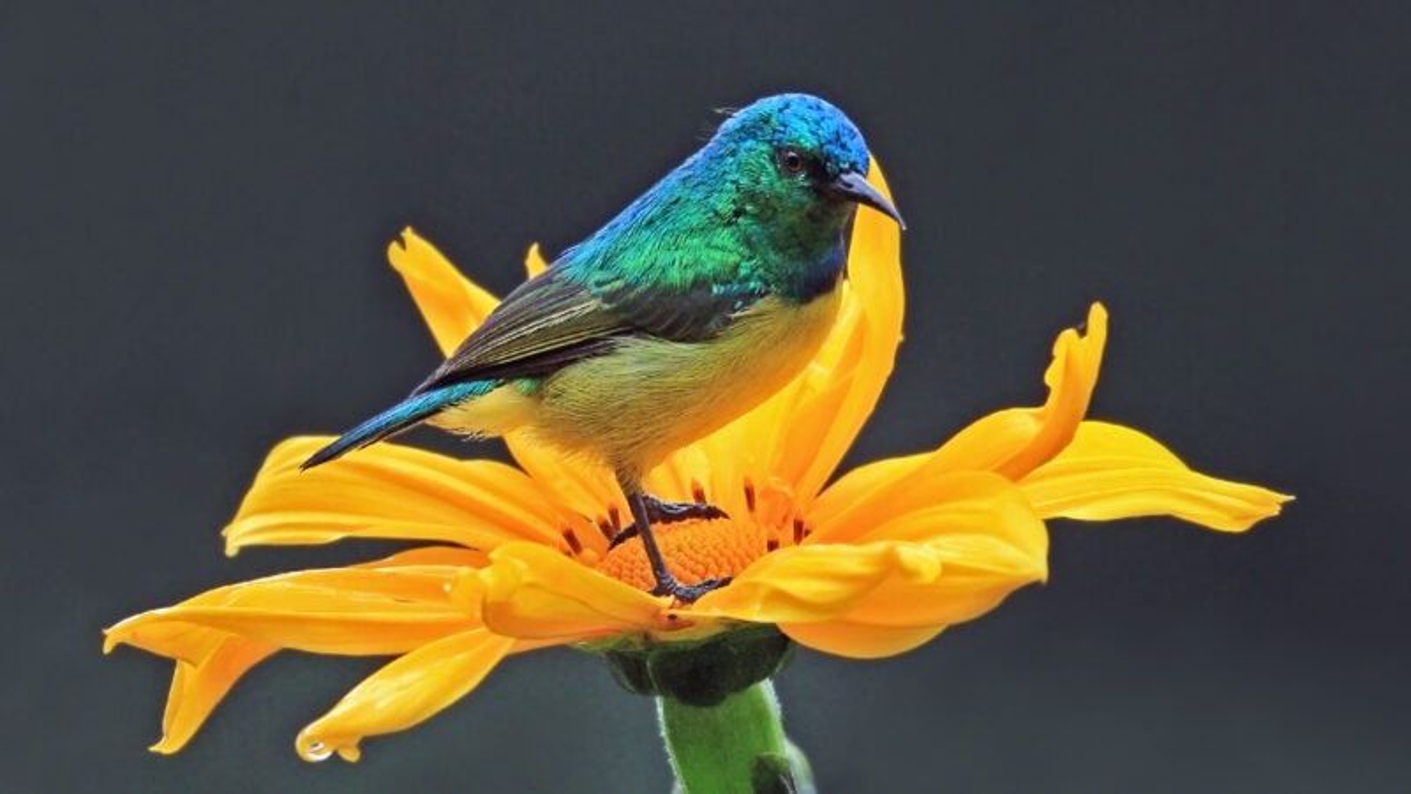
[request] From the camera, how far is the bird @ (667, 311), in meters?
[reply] The camera is 0.41 m from the bird @ (667, 311).
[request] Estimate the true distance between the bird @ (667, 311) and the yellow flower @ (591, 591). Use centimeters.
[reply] About 6 cm apart.
